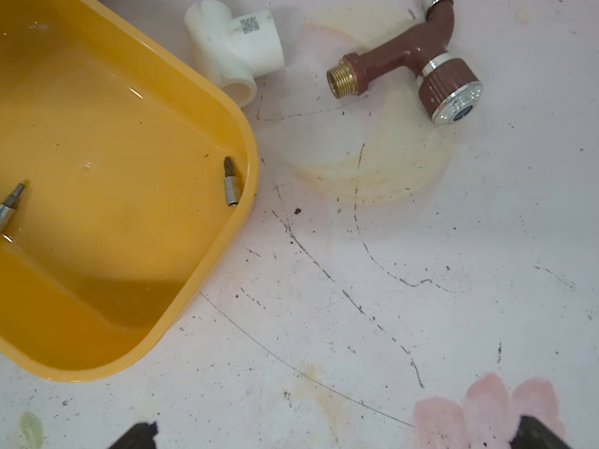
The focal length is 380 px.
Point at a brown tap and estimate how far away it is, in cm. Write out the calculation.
Pixel: (449, 90)
Edges: (389, 40), (465, 115)
Size in the image = sqrt((465 - 389)^2 + (115 - 40)^2) = 107 px
Physical size: about 7.3 cm
Distance = focal length * physical size / size in the image = 380 * 7.3 / 107 = 25.9 cm
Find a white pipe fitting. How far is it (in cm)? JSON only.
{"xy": [236, 44], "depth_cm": 24.7}
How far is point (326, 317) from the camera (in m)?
0.259
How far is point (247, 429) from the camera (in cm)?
24.6
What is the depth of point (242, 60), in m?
0.251
